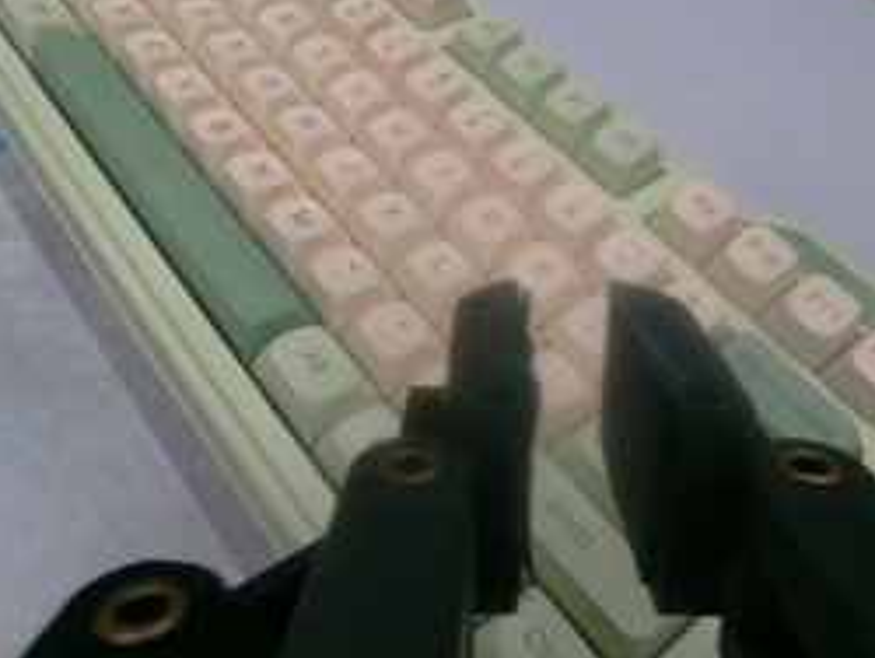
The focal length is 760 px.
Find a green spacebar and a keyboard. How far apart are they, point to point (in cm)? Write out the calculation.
Green spacebar: pixel (250, 299), depth: about 16.1 cm
Keyboard: pixel (316, 148), depth: about 19.3 cm
Offset in the image plane: about 4.0 cm
Depth offset = 19.3 - 16.1 = 3.2 cm
Total distance = sqrt(offset in the image plane^2 + depth offset^2) = sqrt(4.0^2 + 3.2^2) = 5.1 cm
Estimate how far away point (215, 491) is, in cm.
16.3
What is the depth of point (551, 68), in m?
0.215
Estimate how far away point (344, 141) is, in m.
0.197
